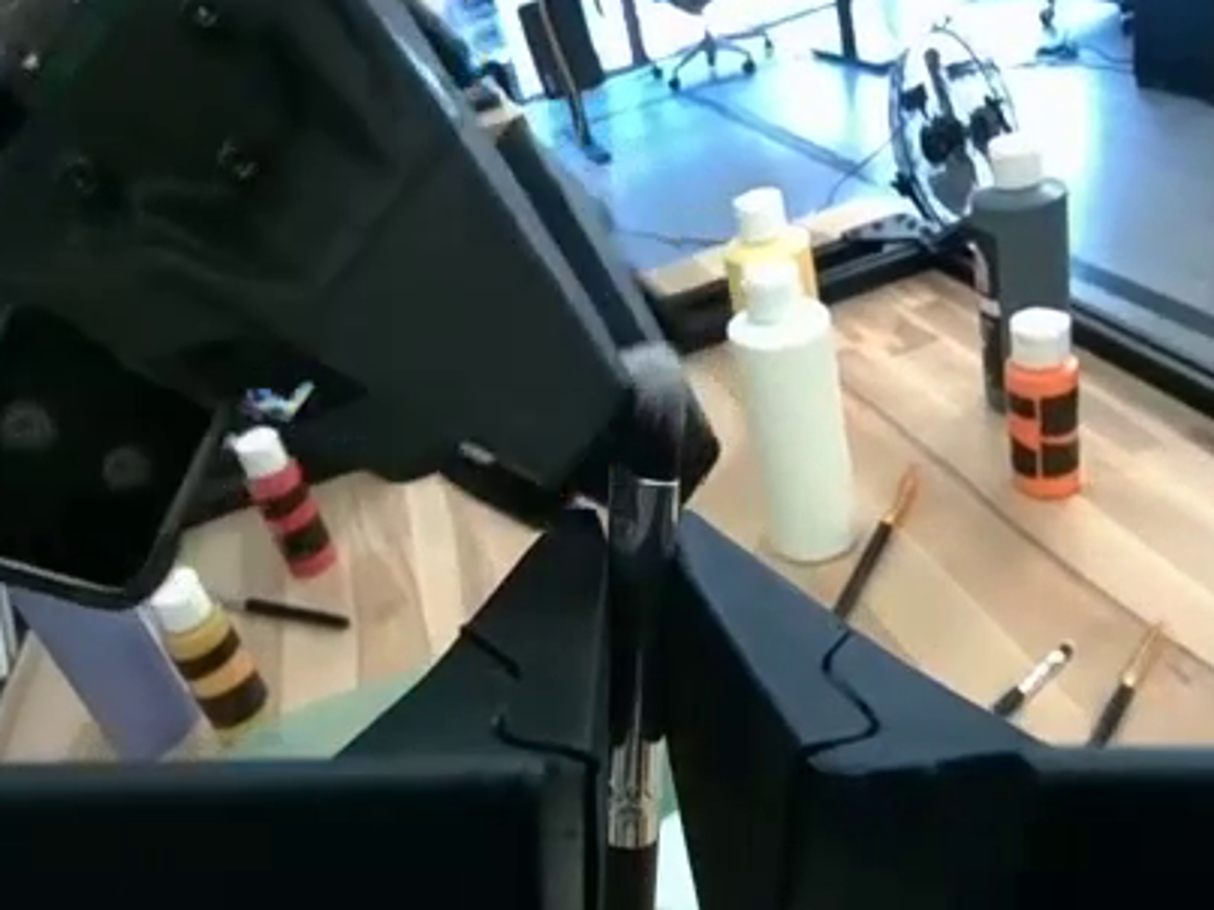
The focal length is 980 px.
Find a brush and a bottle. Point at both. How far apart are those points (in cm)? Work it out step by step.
Brush: at (652, 432), depth ~ 9.5 cm
Bottle: at (778, 329), depth ~ 47.1 cm
Gap in the image plane ~ 10.4 cm
Depth gap = 47.1 - 9.5 = 37.6 cm
Distance = sqrt(gap in the image plane**2 + depth gap**2) = sqrt(10.4**2 + 37.6**2) = 39.0 cm
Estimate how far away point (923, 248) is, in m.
0.782
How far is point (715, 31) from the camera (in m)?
4.783
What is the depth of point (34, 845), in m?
0.033
